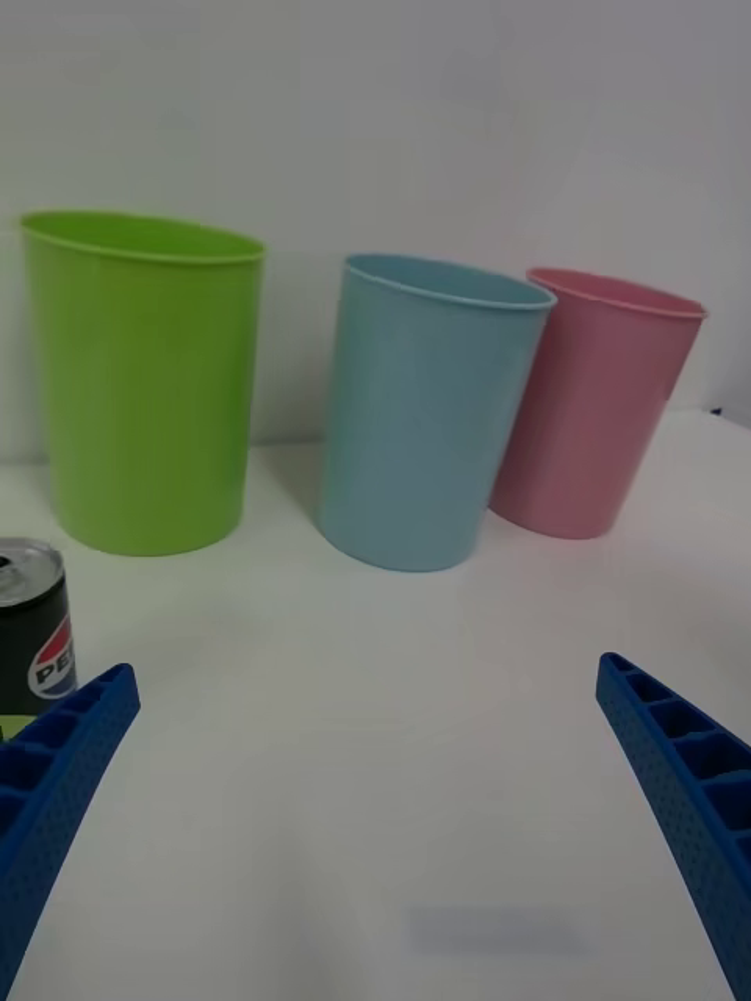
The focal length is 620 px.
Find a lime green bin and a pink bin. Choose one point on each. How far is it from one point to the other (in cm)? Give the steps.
Lime green bin: pixel (147, 360), depth ≈ 39.5 cm
Pink bin: pixel (603, 369), depth ≈ 51.2 cm
Gap across the image ≈ 33.8 cm
Depth gap = 51.2 − 39.5 = 11.7 cm
Total distance = √(gap across the image² + depth gap²) = √(33.8² + 11.7²) = 35.8 cm
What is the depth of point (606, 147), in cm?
66.1
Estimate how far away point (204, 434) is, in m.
0.442
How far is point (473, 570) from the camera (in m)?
0.527
